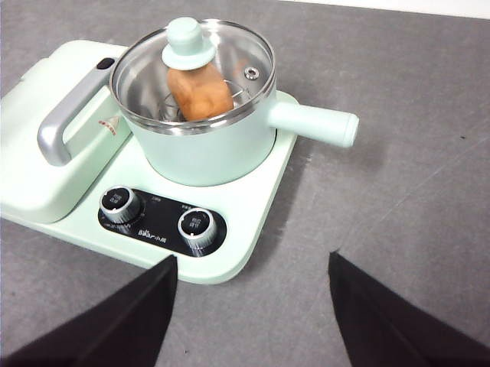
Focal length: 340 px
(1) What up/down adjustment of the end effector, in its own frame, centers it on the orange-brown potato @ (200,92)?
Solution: Go 3.3 cm up.
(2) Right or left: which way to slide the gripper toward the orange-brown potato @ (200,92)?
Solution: That's left.
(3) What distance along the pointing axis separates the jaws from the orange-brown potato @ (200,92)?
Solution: Looks like 23.2 cm.
